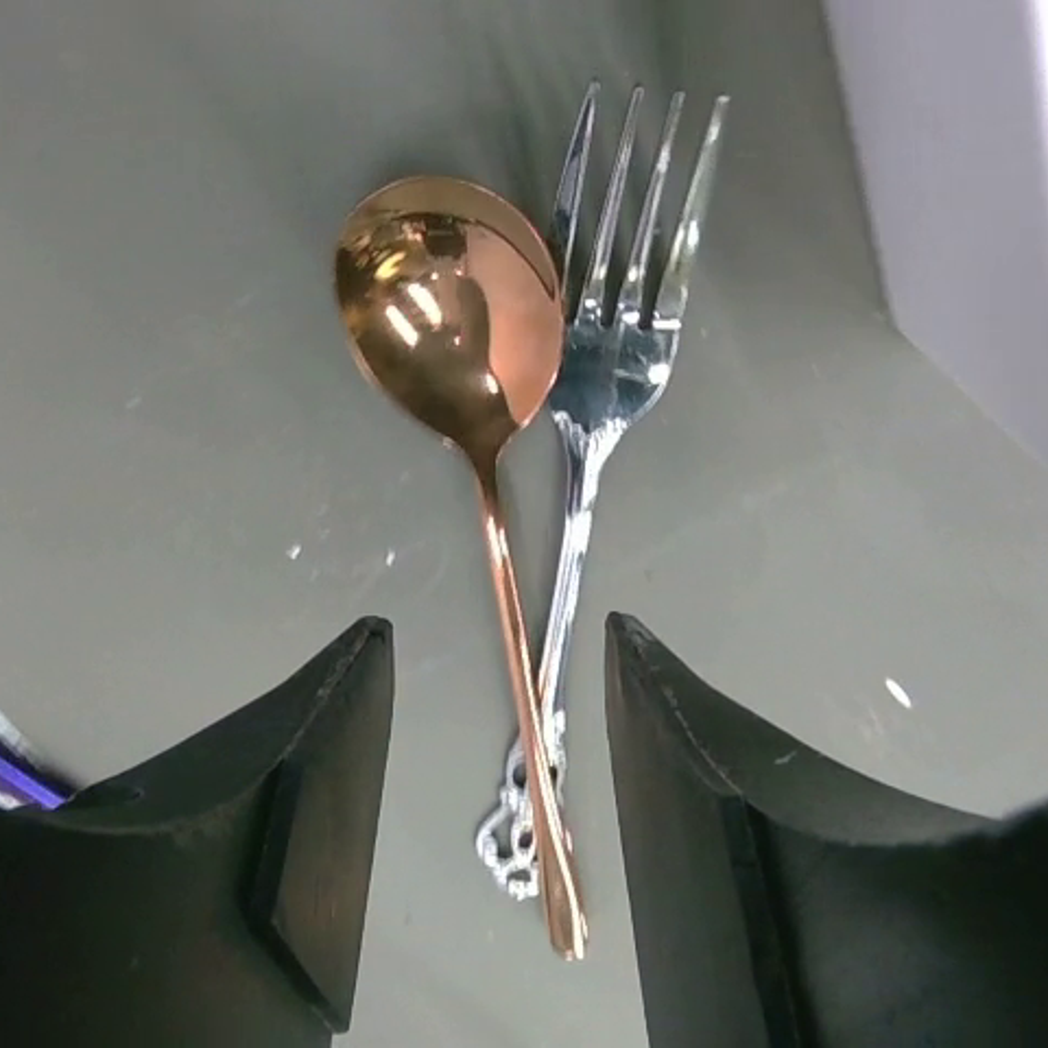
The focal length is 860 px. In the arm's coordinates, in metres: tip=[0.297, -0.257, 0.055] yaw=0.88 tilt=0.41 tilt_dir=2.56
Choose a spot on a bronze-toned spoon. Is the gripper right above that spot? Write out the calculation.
Bronze-toned spoon: pixel (442, 271)
Going straight down, the gripper lands at: (505, 534)
Gap right in the picture ~ -0.009 m
Gap up in the picture ~ 0.058 m
Picture right, in the arm's axes = (cos(yaw), sin(yaw)) = (cos(0.88), sin(0.88)) = (0.637, 0.771)
Picture up, in the arm's axes = (-sin(yaw), cos(yaw)) = (-0.771, 0.637)
Move = gap right * picture right + gap up * picture up = -0.009 * (0.637, 0.771) + 0.058 * (-0.771, 0.637) = (-0.050, 0.030) m
Target = tip + move = (0.297, -0.257) + (-0.050, 0.030) = (0.247, -0.227) m
Distance to move = sqrt((-0.050)**2 + 0.030**2) = 0.058 m
Lined up (within 0.02 m)? 0.058 >= 0.02, so no
